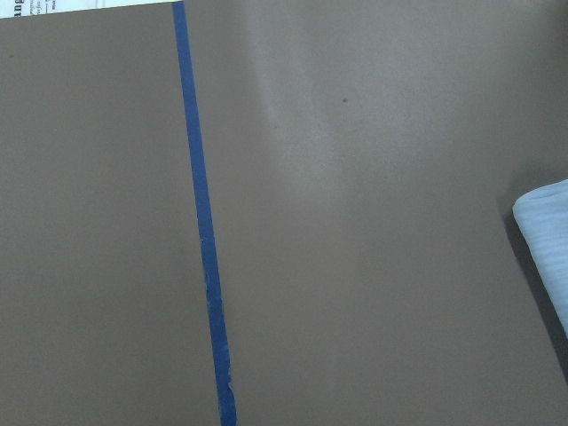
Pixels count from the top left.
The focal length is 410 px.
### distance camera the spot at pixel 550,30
approximately 362 millimeters

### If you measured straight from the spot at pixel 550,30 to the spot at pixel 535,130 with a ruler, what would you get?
approximately 108 millimeters

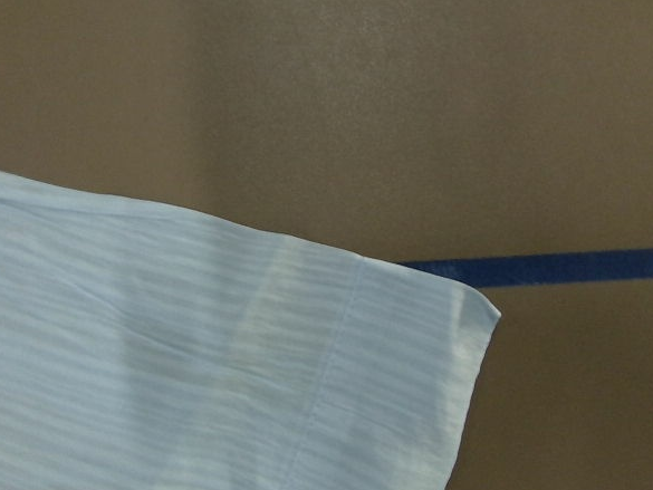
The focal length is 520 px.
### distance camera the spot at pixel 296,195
approximately 183 millimeters

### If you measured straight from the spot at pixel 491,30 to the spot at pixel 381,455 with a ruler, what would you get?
approximately 153 millimeters

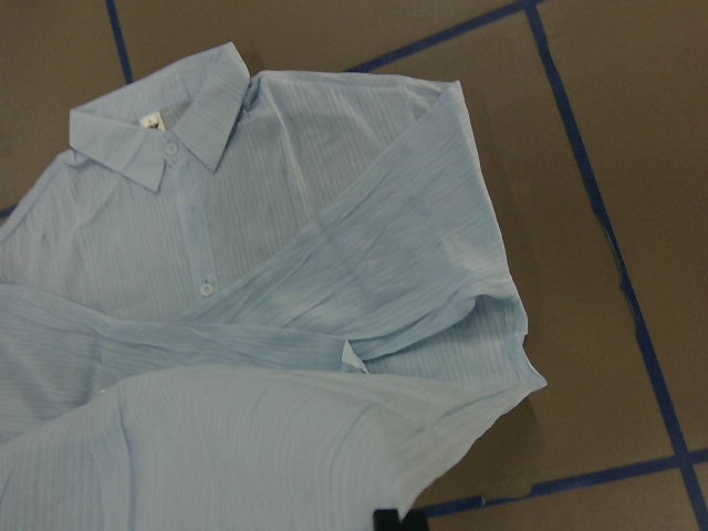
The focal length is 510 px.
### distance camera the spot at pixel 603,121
approximately 429 millimeters

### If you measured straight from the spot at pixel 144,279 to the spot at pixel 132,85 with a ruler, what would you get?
approximately 205 millimeters

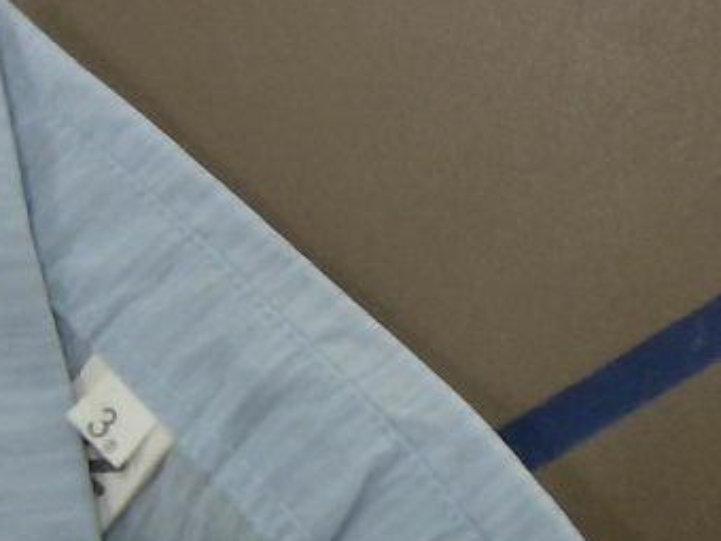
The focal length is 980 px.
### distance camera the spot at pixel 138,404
approximately 191 millimeters

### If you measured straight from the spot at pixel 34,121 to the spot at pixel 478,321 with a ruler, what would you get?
approximately 102 millimeters

